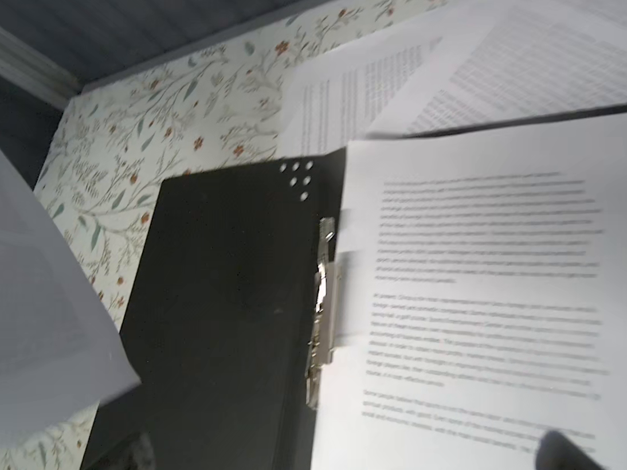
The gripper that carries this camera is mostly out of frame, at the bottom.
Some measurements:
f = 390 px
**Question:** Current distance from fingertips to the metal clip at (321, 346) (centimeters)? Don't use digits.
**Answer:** Twenty centimetres

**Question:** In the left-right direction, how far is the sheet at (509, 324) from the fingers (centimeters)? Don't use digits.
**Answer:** Right by ten centimetres

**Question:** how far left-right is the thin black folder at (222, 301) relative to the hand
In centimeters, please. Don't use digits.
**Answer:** Left by eleven centimetres

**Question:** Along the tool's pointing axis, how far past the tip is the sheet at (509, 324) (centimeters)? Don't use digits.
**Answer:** Thirteen centimetres

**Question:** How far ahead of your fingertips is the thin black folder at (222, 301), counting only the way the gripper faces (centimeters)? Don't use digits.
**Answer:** Twenty-four centimetres

